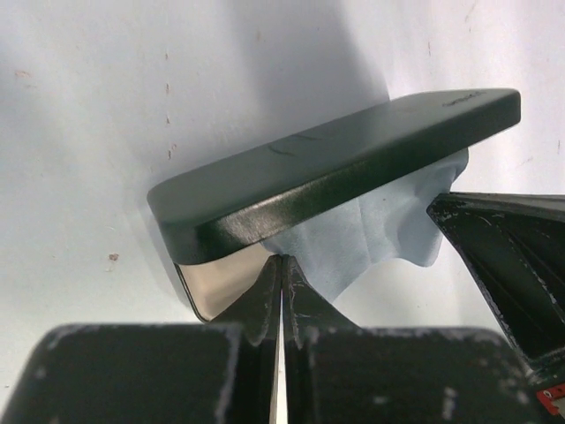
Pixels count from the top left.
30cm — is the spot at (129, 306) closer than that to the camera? Yep
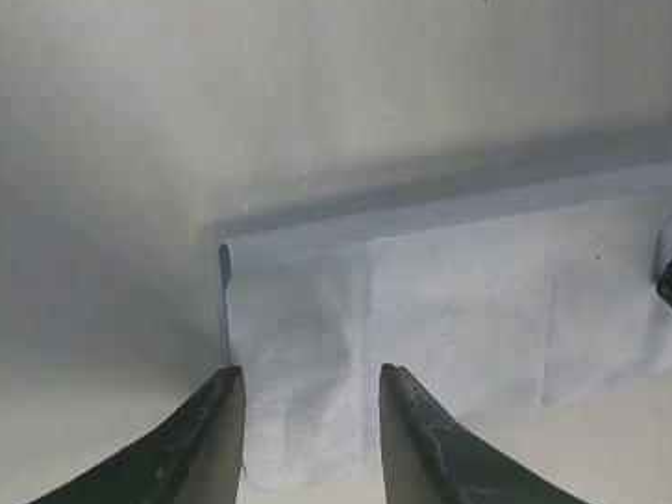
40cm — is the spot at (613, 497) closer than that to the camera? Yep
